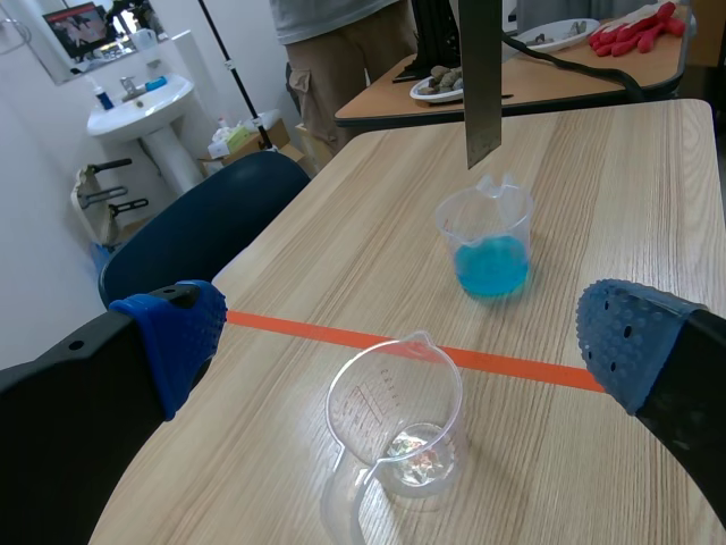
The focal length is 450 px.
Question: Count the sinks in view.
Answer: There is one sink.

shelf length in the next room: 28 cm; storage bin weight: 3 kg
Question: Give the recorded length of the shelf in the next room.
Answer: 28 cm

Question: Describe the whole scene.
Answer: Two black gripper fingers with blue textured tips reach over a light wood-grain table that has an orange stripe across it. On the table are an empty clear measuring jug and a clear container holding blue liquid. Behind it are a dark chair, a white sink, a second table with plates and something red on it, and a person standing.

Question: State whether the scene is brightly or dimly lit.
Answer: Brightly lit

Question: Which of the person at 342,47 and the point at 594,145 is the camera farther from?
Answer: the person at 342,47

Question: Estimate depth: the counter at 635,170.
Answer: roughly 0.55 m

